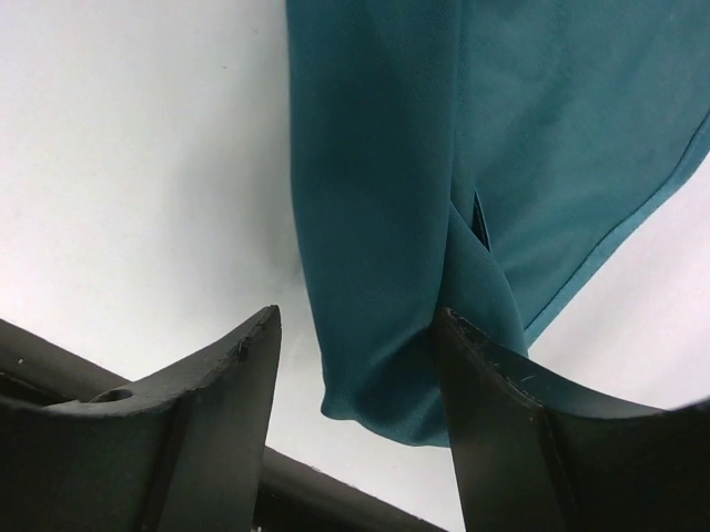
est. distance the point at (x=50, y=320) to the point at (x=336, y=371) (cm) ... 11.6
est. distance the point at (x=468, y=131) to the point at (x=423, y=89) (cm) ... 4.1
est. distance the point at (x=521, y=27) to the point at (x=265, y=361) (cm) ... 14.3
